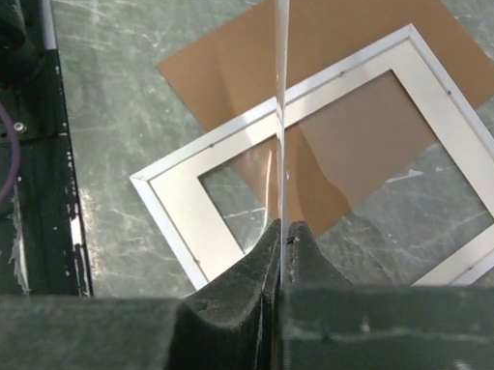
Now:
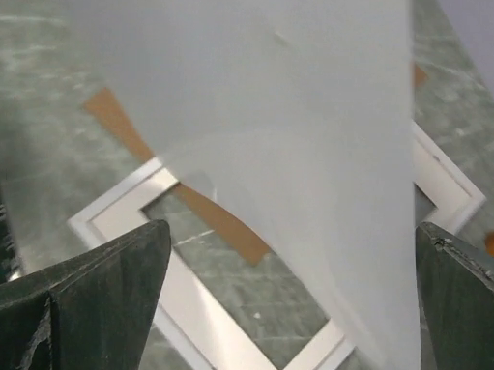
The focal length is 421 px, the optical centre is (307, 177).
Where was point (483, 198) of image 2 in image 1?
out of view
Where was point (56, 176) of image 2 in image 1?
[123, 131]
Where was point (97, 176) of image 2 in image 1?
[161, 137]
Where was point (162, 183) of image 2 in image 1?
[223, 153]
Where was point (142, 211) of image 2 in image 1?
[199, 178]
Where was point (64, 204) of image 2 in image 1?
[127, 160]
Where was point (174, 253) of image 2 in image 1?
[224, 225]
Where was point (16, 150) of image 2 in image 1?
[90, 100]
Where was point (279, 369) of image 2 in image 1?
hidden
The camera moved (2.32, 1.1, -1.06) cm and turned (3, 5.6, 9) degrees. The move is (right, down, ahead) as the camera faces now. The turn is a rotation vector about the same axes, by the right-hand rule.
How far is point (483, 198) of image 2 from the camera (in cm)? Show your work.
Same point in image 1: out of view, so can't triangulate
Estimated depth ≈ 61.5 cm
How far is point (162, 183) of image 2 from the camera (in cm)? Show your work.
Same point in image 1: (223, 153)
Lens distortion: small
With the camera's turn undone = (223, 153) rotated by (-3, -5.6, -9) degrees = (178, 192)
Parallax in x = 178 - 162 = 16 px
Pixels from centre = 178 - 307 = -129 px
Depth = (focal length × move right - pixels from centre × move ahead) / parallax = (421 × 2.32 - (-129) × (-1.06)) / 16 = (976.72 - 136.74) / 16 = 839.98 / 16 = 52.5 cm
